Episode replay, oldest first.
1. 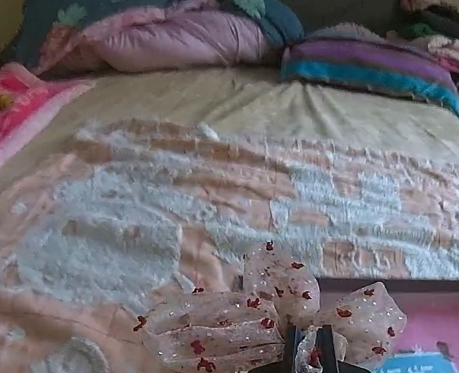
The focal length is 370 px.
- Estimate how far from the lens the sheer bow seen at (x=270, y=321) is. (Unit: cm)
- 13.5 centimeters
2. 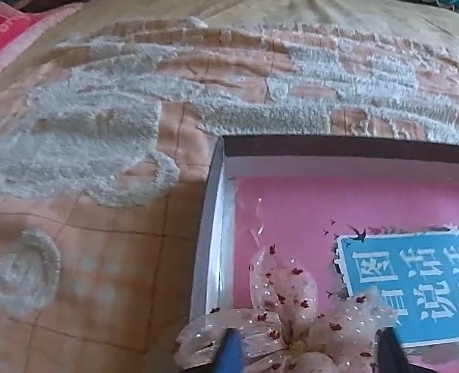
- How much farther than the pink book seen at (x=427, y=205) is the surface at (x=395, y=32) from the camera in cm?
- 37.7 centimeters
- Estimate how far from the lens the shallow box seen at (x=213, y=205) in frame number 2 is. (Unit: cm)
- 22.3 centimeters
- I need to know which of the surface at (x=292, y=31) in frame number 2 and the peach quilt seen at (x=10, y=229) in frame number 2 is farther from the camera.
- the surface at (x=292, y=31) in frame number 2
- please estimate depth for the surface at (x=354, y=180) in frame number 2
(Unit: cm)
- 27.0 centimeters
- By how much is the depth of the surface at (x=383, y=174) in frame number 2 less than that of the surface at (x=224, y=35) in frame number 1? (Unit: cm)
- 87.6 centimeters
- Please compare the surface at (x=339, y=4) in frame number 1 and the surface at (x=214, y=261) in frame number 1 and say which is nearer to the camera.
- the surface at (x=214, y=261) in frame number 1
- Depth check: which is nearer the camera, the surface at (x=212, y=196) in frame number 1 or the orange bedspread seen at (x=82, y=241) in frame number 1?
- the orange bedspread seen at (x=82, y=241) in frame number 1
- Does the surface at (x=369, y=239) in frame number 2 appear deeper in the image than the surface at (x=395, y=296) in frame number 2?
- yes
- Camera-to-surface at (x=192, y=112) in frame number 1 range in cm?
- 81.8 centimeters
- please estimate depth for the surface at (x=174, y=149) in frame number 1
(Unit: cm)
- 60.5 centimeters
